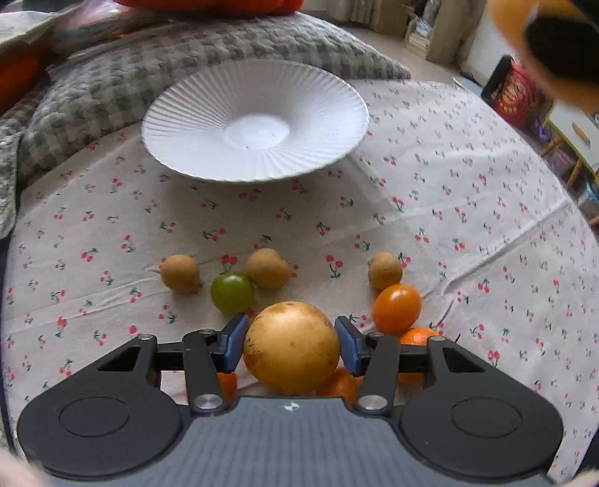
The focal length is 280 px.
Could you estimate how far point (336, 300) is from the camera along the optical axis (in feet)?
0.619

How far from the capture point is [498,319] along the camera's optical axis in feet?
0.606

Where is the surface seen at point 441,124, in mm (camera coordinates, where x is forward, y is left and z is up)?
(321, -214, 187)

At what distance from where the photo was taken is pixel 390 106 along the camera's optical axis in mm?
324

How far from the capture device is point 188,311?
17.9cm

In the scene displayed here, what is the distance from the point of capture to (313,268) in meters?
0.200

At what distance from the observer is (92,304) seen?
6.82 inches

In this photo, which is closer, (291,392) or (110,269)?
(291,392)

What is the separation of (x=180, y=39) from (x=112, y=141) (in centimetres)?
17.9

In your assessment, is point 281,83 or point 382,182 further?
point 281,83

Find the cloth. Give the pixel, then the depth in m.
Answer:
(468, 210), 0.243 m

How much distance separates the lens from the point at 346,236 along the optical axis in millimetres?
213

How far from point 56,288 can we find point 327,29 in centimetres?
48.2

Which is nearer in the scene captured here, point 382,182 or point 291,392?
point 291,392

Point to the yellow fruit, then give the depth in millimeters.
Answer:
[291,347], 121 millimeters

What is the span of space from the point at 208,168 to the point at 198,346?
14.9 cm

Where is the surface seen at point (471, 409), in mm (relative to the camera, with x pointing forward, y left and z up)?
(49, -43, -37)

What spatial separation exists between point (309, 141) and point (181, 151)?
113mm

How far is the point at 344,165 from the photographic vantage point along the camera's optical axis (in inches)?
9.79
